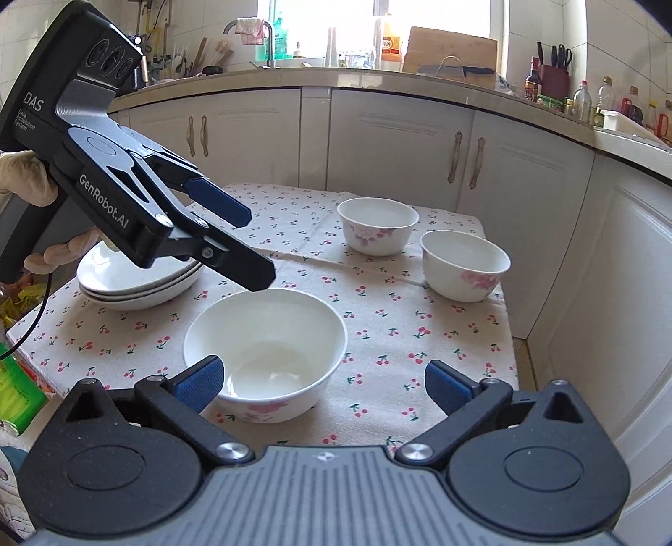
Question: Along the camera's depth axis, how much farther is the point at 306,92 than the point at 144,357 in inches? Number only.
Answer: 19.2

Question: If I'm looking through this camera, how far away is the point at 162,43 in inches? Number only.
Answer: 43.8

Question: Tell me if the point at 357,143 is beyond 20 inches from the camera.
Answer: yes

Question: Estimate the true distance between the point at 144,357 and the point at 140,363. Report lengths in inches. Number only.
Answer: 0.3

